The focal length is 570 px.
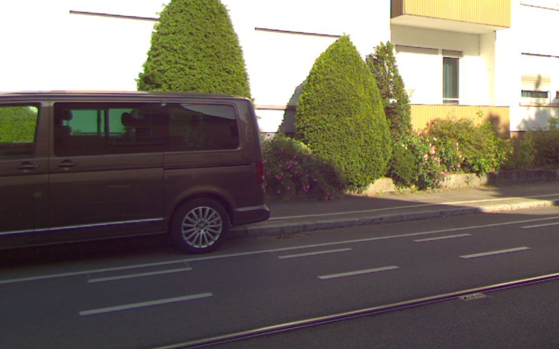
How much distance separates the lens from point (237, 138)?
301 inches

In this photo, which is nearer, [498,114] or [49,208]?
[49,208]

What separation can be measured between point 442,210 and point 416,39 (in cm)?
701

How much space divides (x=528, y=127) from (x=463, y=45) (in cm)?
304

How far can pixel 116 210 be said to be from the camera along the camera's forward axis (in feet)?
23.7

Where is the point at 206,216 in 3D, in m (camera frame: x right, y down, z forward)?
(-0.87, 0.49, 7.58)

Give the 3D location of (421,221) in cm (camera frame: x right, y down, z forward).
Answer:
(230, 76, 927)

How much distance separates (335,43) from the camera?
12258mm

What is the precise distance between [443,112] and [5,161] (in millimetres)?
10525

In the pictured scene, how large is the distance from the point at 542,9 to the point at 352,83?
8502 millimetres

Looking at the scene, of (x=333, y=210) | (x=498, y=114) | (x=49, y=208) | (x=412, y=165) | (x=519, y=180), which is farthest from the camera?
(x=498, y=114)

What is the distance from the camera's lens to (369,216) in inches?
379

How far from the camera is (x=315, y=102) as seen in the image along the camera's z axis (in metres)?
11.9

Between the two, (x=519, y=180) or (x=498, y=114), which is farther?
(x=498, y=114)

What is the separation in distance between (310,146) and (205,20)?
3.13 meters

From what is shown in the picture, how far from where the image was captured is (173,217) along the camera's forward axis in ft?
24.5

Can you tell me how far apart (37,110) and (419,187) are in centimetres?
811

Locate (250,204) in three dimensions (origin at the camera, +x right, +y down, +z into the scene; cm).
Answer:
(-35, 37, 777)

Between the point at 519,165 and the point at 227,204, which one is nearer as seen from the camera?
the point at 227,204

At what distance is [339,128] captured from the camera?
460 inches

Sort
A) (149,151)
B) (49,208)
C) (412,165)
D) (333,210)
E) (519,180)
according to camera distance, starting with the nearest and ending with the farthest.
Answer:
(49,208) → (149,151) → (333,210) → (412,165) → (519,180)

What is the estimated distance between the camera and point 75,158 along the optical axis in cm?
699

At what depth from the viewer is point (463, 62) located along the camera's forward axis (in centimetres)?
1627
